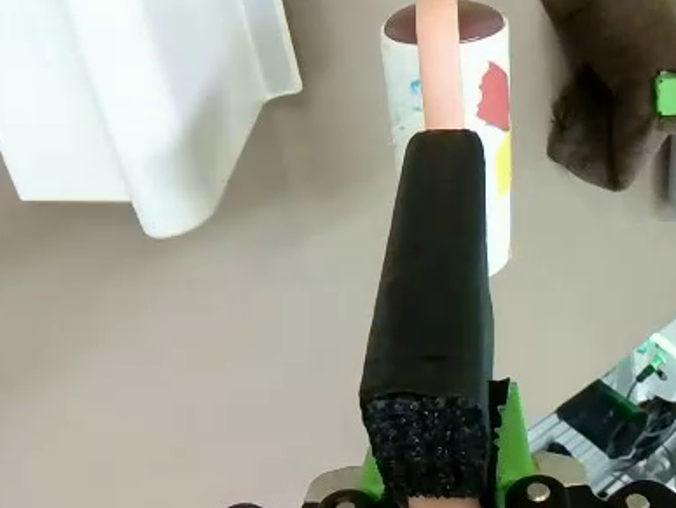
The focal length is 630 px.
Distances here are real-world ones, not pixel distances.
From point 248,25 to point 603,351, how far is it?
1.476ft

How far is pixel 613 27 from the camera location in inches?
12.54

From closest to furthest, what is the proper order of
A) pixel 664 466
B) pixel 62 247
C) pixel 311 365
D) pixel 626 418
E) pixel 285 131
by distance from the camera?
pixel 62 247 → pixel 285 131 → pixel 311 365 → pixel 626 418 → pixel 664 466

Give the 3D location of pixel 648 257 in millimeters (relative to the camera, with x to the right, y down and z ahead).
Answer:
(280, 2, 521)

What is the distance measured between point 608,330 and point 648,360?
0.36 meters

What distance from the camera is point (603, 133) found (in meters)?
0.37

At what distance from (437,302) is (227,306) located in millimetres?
236

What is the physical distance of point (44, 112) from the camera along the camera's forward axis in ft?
0.70

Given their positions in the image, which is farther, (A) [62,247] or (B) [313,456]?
(B) [313,456]

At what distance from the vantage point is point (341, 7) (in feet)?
0.96

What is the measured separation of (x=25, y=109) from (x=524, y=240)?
329 mm

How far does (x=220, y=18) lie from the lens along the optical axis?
0.23 m

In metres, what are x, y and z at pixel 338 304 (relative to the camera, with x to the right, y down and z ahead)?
(0.000, 0.030, 0.369)

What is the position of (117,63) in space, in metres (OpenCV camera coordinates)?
(-0.064, -0.054, 0.169)

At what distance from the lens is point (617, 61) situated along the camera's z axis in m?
0.33

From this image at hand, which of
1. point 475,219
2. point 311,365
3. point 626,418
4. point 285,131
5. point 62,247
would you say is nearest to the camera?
point 475,219

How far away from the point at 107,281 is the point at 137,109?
138 millimetres

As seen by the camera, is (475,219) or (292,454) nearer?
(475,219)

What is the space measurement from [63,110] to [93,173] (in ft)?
0.09

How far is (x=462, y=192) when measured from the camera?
13.6 centimetres

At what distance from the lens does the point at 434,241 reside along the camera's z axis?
12.3 cm

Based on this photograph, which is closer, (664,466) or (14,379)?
(14,379)

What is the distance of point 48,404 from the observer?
30.0 cm
